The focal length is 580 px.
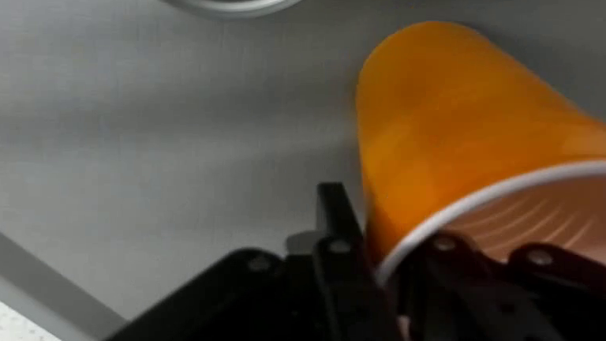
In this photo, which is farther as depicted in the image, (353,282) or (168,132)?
(168,132)

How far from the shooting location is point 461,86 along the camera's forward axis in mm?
172

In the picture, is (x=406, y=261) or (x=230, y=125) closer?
(x=406, y=261)

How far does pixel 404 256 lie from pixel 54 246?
0.603 feet

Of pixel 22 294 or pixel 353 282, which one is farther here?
pixel 22 294

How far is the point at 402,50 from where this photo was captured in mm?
211

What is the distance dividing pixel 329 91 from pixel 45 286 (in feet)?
0.51

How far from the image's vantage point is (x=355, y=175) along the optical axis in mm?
255

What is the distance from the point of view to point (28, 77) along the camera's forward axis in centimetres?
22.2

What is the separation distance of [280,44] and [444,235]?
0.12 meters

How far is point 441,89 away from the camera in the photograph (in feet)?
0.57

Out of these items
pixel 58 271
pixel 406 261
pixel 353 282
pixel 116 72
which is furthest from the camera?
pixel 58 271

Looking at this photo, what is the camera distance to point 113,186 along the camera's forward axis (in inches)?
9.74

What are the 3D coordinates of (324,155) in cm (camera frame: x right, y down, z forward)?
(0.9, -0.7, 25.0)

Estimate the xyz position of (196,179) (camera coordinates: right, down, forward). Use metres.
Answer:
(-0.047, 0.004, 0.251)

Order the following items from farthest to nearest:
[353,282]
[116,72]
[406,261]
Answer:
[116,72] > [406,261] > [353,282]

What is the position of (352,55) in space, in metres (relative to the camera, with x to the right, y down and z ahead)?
(0.019, -0.045, 0.231)

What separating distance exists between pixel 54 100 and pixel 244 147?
80mm

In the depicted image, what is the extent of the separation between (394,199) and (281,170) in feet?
0.36

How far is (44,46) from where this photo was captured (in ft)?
0.71

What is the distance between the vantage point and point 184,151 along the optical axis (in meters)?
0.24

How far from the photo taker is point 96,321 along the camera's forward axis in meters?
0.27
